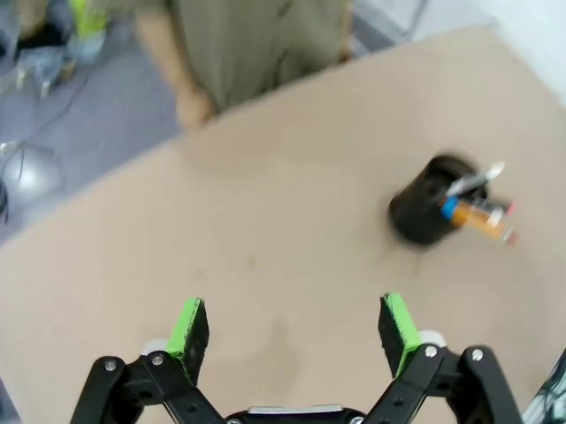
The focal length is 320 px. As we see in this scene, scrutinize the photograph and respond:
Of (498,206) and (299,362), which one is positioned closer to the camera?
(498,206)

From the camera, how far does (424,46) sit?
1.665ft

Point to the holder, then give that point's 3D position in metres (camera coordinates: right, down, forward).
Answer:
(426, 213), at (0.145, -0.003, 0.301)

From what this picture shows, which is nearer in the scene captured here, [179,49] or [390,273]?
[390,273]

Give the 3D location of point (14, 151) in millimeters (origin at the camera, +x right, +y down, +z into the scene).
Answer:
(-1468, -354, 1291)

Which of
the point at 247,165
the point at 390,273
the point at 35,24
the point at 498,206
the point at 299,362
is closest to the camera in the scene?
the point at 498,206

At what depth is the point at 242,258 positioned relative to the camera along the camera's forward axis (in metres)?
0.34

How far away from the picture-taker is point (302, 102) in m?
0.42

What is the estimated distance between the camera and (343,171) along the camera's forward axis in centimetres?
38.7

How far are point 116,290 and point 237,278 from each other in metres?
0.14

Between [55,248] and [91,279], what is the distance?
67 mm

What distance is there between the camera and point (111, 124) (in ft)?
4.59

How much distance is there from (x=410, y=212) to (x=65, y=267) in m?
0.39

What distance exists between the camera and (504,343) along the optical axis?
0.33m

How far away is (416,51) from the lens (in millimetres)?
496

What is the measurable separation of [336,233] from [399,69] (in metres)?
0.32

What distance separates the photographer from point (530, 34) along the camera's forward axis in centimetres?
107.2

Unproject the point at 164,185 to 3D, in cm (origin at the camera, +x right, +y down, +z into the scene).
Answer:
(-13.9, -3.6, 35.8)
